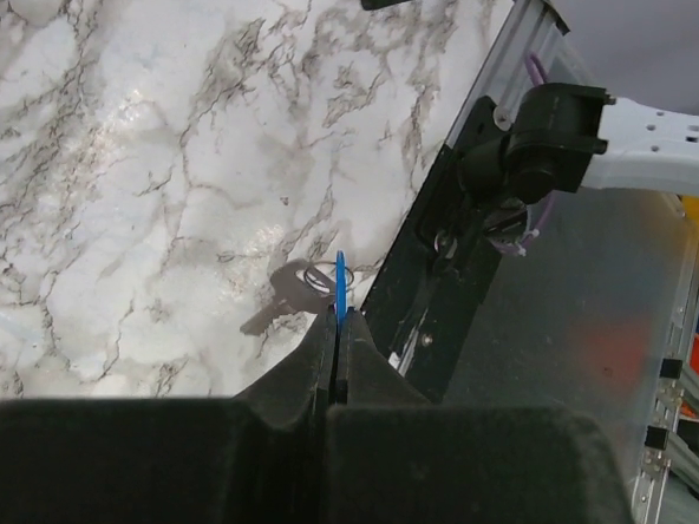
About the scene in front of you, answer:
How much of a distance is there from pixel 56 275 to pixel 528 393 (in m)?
0.47

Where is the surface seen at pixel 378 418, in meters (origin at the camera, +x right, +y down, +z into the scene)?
(0.002, 0.011, 0.032)

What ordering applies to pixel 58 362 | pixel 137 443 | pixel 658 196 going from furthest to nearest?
pixel 658 196 > pixel 58 362 > pixel 137 443

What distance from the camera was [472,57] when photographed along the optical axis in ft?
1.72

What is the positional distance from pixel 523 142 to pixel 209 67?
25.8 centimetres

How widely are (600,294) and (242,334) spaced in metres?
0.49

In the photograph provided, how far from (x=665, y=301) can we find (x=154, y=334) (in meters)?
0.74

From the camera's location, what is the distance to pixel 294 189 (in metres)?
0.39

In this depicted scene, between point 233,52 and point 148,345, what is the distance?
0.23 meters

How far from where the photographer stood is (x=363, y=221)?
422 millimetres

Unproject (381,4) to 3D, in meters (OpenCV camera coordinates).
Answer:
(0.011, -0.084, 0.150)

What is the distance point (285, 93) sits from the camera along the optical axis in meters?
0.39

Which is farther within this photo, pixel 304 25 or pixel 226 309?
pixel 304 25

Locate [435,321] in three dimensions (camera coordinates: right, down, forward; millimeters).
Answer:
(84, 59, 454)

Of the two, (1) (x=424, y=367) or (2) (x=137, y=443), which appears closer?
(2) (x=137, y=443)

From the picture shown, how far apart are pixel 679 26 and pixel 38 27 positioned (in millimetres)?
665

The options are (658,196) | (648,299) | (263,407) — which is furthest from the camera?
(658,196)

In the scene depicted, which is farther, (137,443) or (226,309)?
(226,309)

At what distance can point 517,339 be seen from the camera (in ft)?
1.70

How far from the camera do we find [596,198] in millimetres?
631

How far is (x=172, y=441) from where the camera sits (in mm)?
31

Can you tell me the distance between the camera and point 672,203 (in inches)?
29.67

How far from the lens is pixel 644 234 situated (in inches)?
27.25
